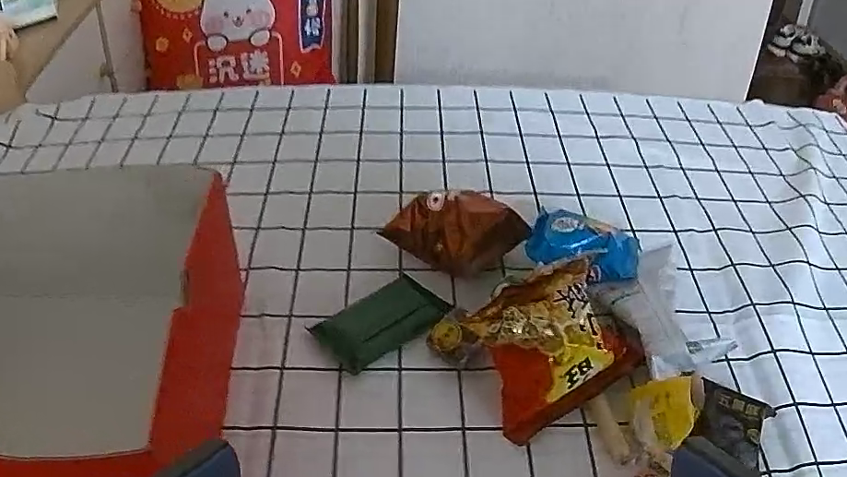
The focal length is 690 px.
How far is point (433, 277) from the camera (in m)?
0.508
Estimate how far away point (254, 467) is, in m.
0.384
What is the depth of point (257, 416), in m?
0.410
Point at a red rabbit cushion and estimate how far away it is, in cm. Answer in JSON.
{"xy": [231, 9], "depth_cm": 106.2}
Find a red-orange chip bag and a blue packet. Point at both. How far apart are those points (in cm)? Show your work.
Red-orange chip bag: at (554, 351), depth ≈ 38.9 cm
Blue packet: at (564, 234), depth ≈ 49.5 cm
Difference across the image ≈ 7.6 cm
Depth difference = 49.5 − 38.9 = 10.6 cm
Distance = √(difference across the image² + depth difference²) = √(7.6² + 10.6²) = 13.0 cm
